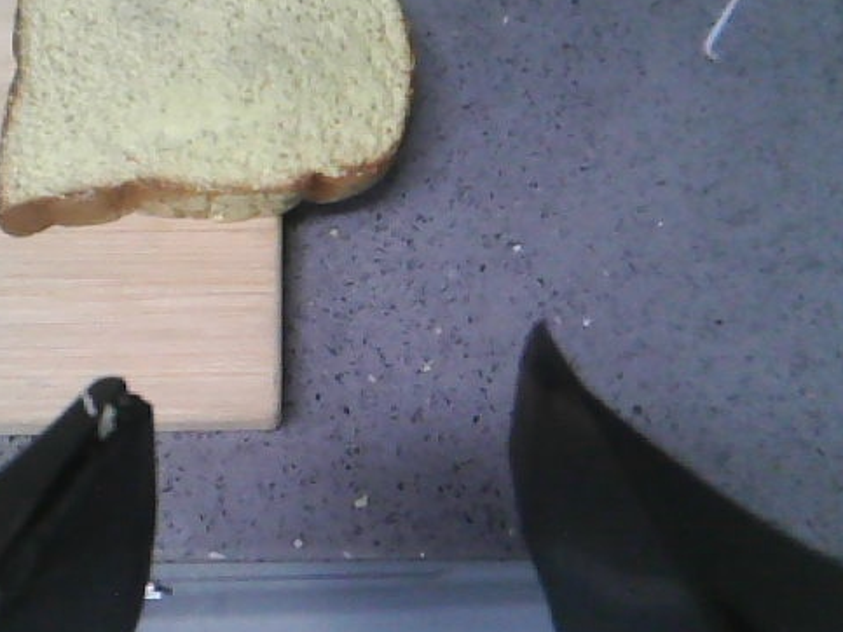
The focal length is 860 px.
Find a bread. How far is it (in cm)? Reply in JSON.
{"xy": [205, 79], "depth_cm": 30.2}
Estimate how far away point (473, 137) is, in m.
0.331
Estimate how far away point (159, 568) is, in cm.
25.7
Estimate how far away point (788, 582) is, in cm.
6.6
